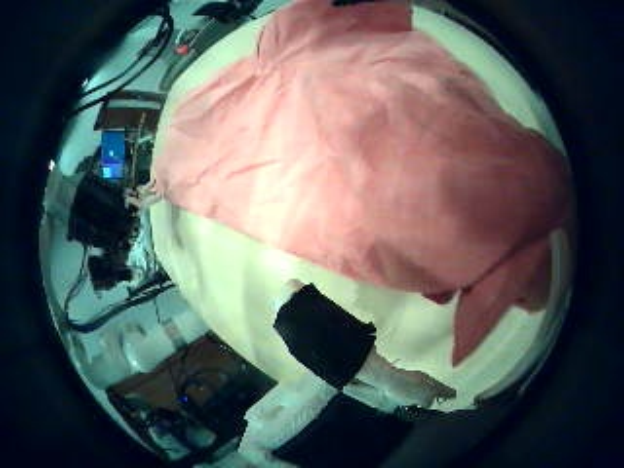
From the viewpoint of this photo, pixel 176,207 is 26.1 cm away.
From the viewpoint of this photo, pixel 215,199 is 14.4 cm away.
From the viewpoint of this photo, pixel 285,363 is 19.1 cm away.
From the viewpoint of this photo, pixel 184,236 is 26.0 cm away.
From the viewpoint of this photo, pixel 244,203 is 12.4 cm away.
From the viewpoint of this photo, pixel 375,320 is 11.7 cm away.
